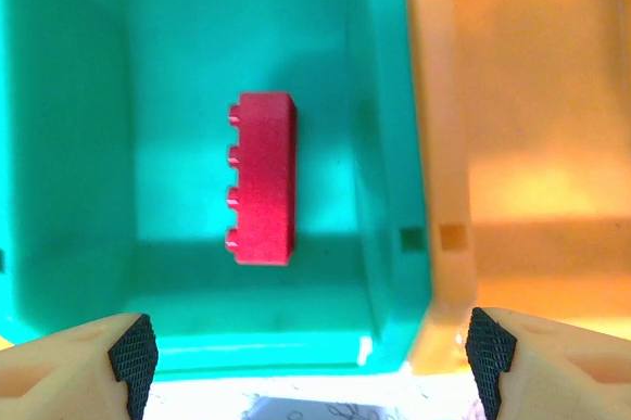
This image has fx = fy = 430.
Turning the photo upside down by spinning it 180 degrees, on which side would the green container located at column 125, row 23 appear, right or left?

right

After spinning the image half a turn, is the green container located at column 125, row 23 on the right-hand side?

yes

